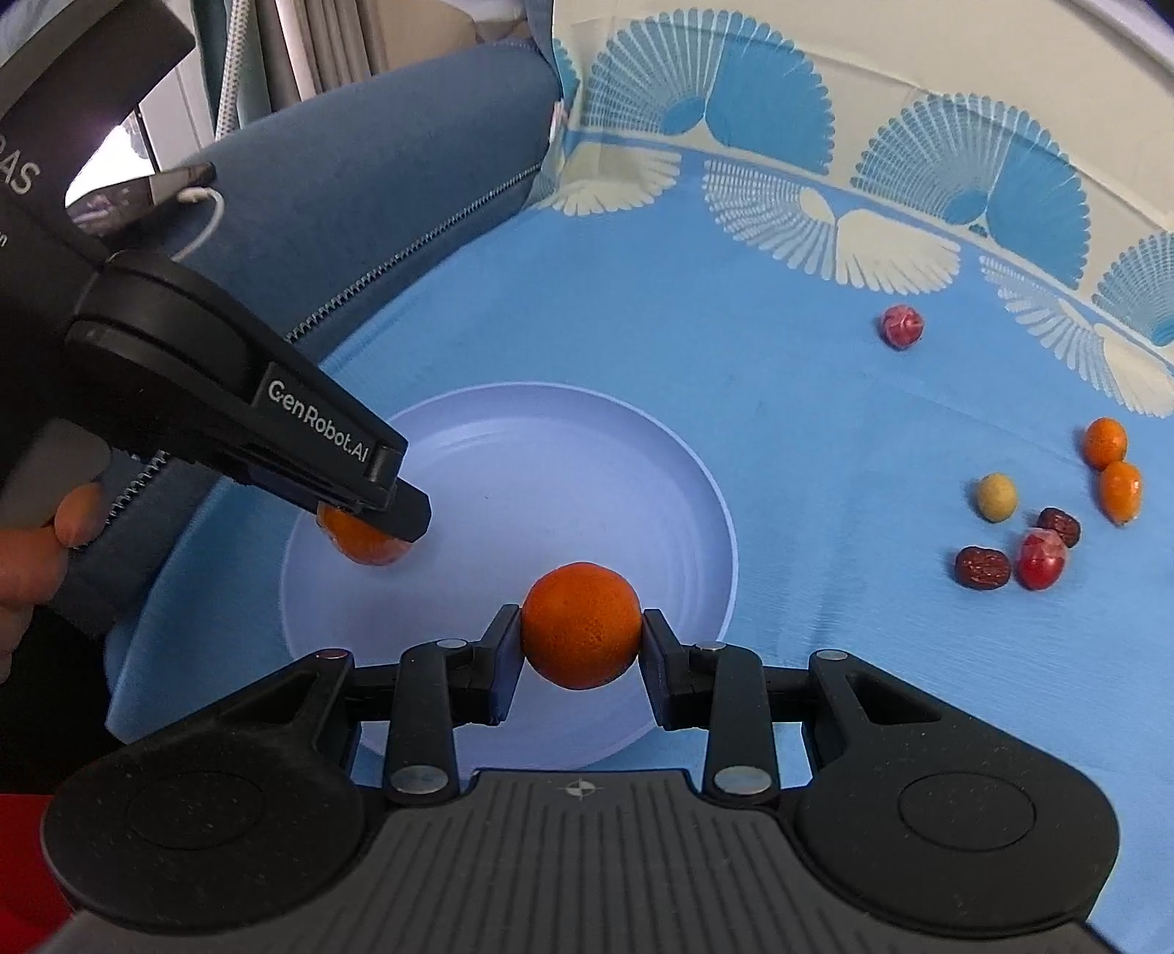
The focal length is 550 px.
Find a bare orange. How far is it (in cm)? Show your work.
Pixel: (580, 614)
Opposite edges: (581, 563), (581, 689)
Span in pixels = 689 - 563 = 126 px
Real span ≈ 3.1 cm
Distance = focal length · real span / span in pixels = 550 · 3.1 / 126 = 13.5 cm
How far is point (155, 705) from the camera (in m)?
0.189
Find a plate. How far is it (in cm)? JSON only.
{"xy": [536, 478], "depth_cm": 26.8}
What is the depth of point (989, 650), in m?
0.200
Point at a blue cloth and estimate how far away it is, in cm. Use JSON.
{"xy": [845, 452], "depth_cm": 28.0}
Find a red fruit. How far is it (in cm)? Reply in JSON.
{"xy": [1041, 561], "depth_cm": 20.8}
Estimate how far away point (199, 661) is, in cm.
20.9
